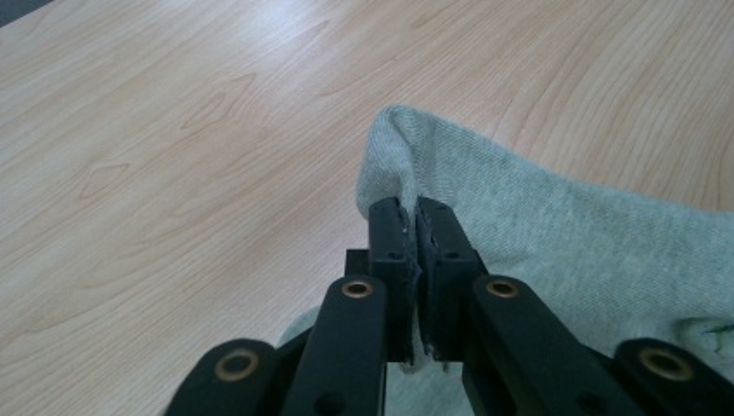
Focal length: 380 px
Q1. camera to the spot at pixel (594, 103) distance pls
[centimetres]
A1. 23.7 cm

Q2. Tell me if the spot at pixel (289, 125) is beyond 13 cm from the camera.
A2. Yes

Q3. So how far away from us is the spot at pixel (203, 273) in this picture, in centimetres?
A3. 19.2 cm

Q4. depth from camera for the spot at pixel (172, 281)
[centimetres]
A4. 19.0 cm

Q5. What's the depth to the spot at pixel (257, 132), in centimetres?
A5. 23.2 cm

Q6. Tell me how far into the scene the spot at pixel (298, 106) sits, measured from the camera. [centimetres]
A6. 24.1 cm

Q7. How far back from the lens is the spot at pixel (470, 110), in centimetres?
A7. 23.6 cm

Q8. Work out how far the spot at pixel (257, 132) is from the spot at pixel (203, 273). [centimetres]
A8. 9.1 cm

